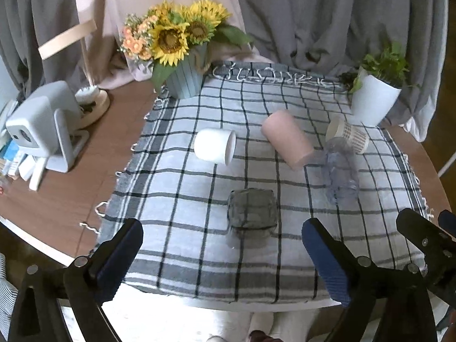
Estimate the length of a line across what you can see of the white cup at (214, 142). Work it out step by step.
Actual span ~ 6.2 cm
Endpoints: (212, 162), (216, 128)
Span in pixels = sqrt((216 - 212)**2 + (162 - 128)**2) = 34 px
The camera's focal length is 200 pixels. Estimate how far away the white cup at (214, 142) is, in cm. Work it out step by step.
Depth = focal length * actual span / span in pixels = 200 * 6.2 / 34 = 36.5 cm
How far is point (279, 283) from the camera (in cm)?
25.1
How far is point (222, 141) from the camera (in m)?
0.35
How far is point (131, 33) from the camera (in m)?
0.33
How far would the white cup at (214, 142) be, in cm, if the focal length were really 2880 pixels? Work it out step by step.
Depth = focal length * actual span / span in pixels = 2880 * 6.2 / 34 = 525.2 cm
